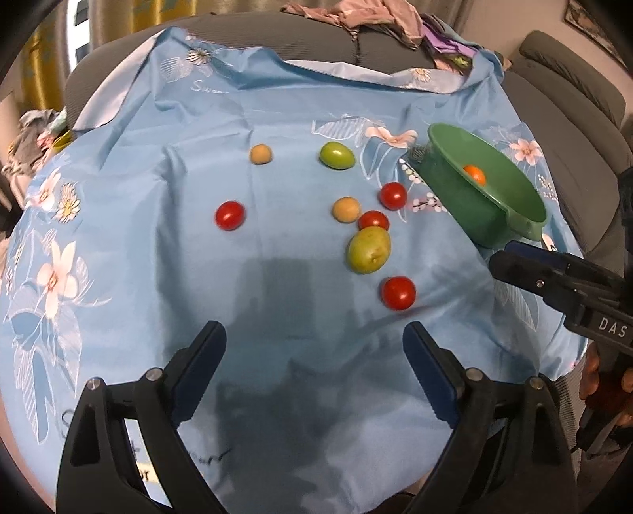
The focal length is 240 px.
between the green fruit seen at (x=370, y=247) and the smaller tan fruit seen at (x=346, y=209), the smaller one irl is the smaller tan fruit.
The vertical direction in the picture that takes the smaller tan fruit seen at (x=346, y=209) to the blue floral cloth seen at (x=315, y=414) is down.
Along the image's vertical axis, the blue floral cloth seen at (x=315, y=414) is displaced from the green fruit seen at (x=370, y=247) in this direction: down.
